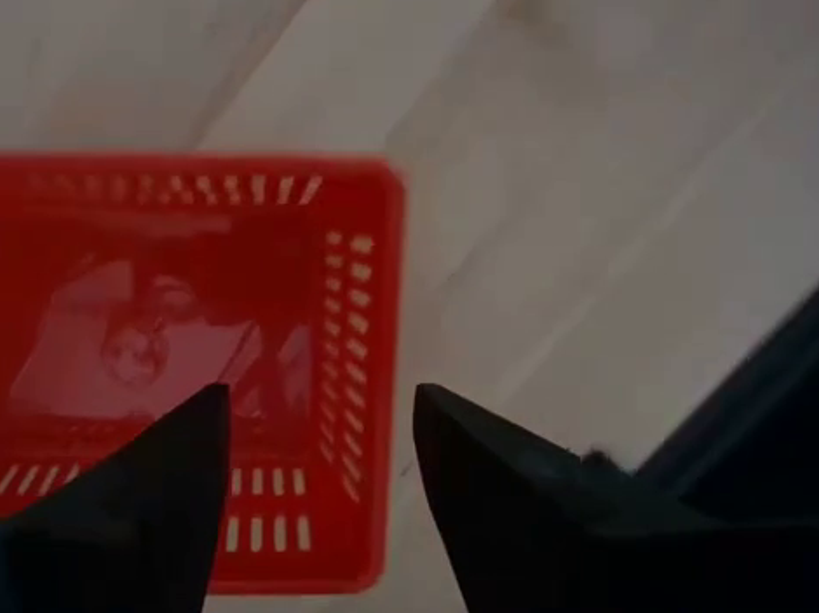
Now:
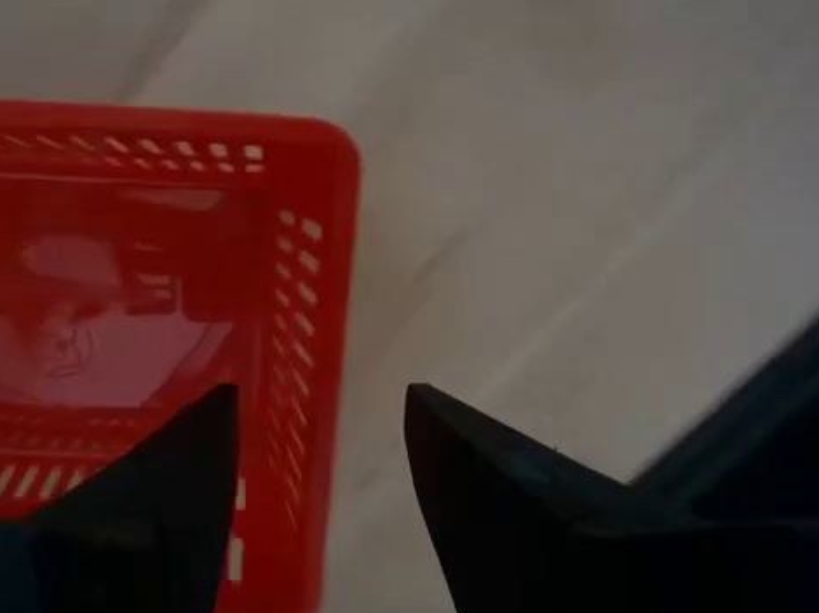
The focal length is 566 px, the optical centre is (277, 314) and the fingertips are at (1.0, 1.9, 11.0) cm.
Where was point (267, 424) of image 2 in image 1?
[320, 417]
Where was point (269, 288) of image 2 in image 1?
[320, 297]
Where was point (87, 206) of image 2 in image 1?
[165, 236]
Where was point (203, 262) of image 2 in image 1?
[262, 279]
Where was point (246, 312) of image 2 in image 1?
[300, 319]
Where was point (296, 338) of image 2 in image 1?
[349, 338]
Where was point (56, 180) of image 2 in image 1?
[137, 215]
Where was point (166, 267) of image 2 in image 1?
[230, 286]
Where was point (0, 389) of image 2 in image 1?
[85, 398]
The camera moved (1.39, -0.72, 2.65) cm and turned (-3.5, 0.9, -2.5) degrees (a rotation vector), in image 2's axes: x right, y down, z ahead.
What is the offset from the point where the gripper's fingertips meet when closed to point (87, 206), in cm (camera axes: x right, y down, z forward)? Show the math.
Match in image 1: (165, 236)
Lens distortion: small
Corrected for the turn = (165, 236) rotated by (3.5, -0.9, 2.5) degrees = (159, 195)
Shift in x = 159 - 87 = 72 px
Pixels from centre = 159 - 277 = -118 px
Depth = (focal length * move right - pixels from centre * move ahead) / shift = (566 * 1.39 - (-118) * 2.65) / 72 = (786.74 - (-312.7)) / 72 = 1099.44 / 72 = 15.3 cm
Right of the camera = (x - centre x) * depth / focal length = (87 - 277) * 15.3 / 566 = -5.1 cm
Down from the camera = (y - centre y) * depth / focal length = (206 - 314) * 15.3 / 566 = -2.9 cm
From the fingertips = (right, down, depth) - fingertips = (-5.1, -2.9, 15.3) - (1.0, 1.9, 11.0) = (-6.1, -4.8, 4.3) cm
Between the fingers? no
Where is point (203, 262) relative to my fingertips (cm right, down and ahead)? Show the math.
Match in image 1: (262, 279)
Lens distortion: small
Corrected for the turn = (262, 279) rotated by (3.5, -0.9, 2.5) degrees = (255, 243)
Shift in x = 255 - 203 = 52 px
Pixels from centre = 255 - 277 = -22 px
Depth = (focal length * move right - pixels from centre * move ahead) / shift = (566 * 1.39 - (-22) * 2.65) / 52 = (786.74 - (-58.3)) / 52 = 845.04 / 52 = 16.3 cm
Right of the camera = (x - centre x) * depth / focal length = (203 - 277) * 16.3 / 566 = -2.1 cm
Down from the camera = (y - centre y) * depth / focal length = (262 - 314) * 16.3 / 566 = -1.5 cm
From the fingertips = (right, down, depth) - fingertips = (-2.1, -1.5, 16.3) - (1.0, 1.9, 11.0) = (-3.1, -3.4, 5.3) cm
Between the fingers? no
